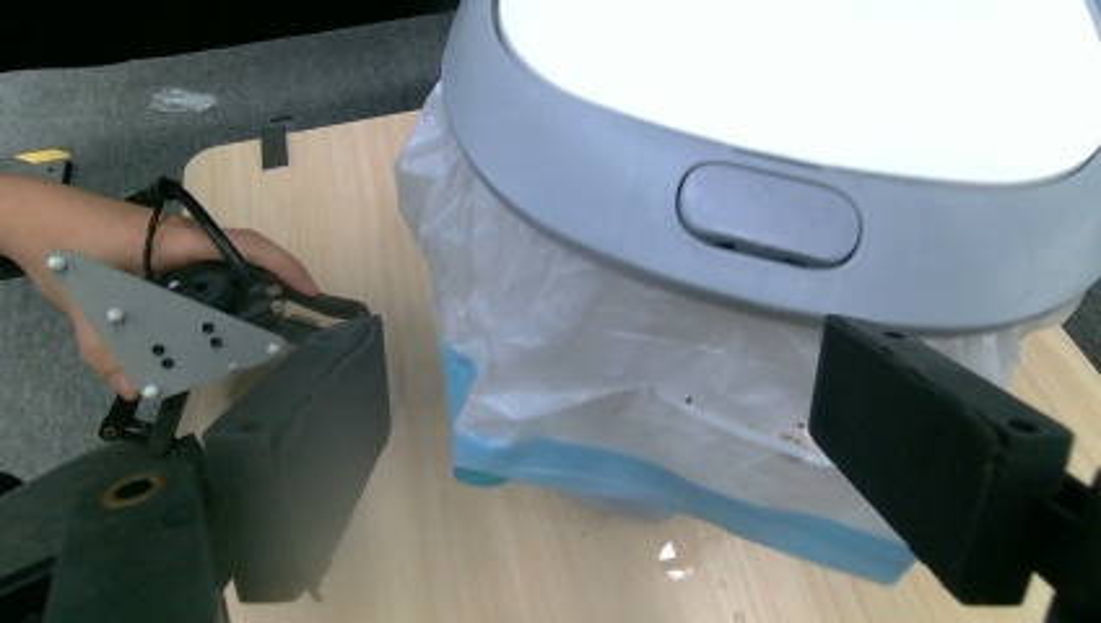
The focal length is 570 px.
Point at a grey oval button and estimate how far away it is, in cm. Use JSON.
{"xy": [769, 216], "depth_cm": 12.7}
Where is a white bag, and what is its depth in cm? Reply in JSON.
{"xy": [611, 351], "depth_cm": 15.6}
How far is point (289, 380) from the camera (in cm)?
7.7
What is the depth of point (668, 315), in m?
0.14
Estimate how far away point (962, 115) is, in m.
0.14
